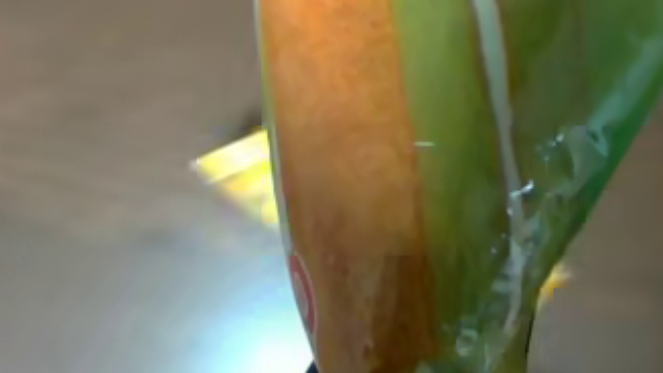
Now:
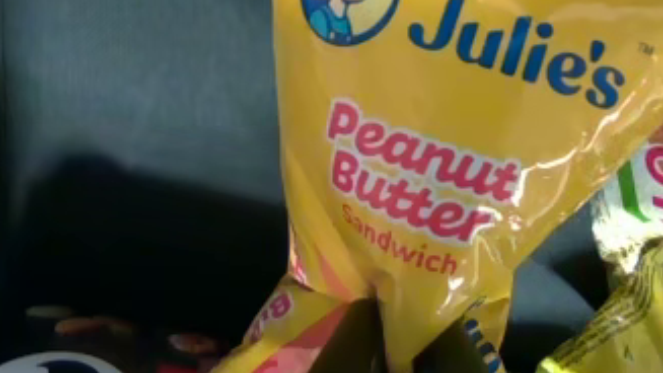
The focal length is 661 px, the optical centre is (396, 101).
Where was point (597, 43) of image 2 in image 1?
out of view
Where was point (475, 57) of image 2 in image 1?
out of view
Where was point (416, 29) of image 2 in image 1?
out of view
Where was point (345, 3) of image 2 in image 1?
out of view
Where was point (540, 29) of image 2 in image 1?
out of view
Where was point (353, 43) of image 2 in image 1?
out of view
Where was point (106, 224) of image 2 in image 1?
out of view
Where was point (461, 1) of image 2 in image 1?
out of view
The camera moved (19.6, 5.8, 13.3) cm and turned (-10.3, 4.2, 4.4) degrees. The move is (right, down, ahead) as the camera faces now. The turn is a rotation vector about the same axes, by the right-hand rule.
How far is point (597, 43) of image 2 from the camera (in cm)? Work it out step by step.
Same point in image 1: out of view, so can't triangulate
Depth ≈ 7.7 cm
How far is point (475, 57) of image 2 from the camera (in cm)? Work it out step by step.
Same point in image 1: out of view, so can't triangulate
Depth ≈ 7.7 cm
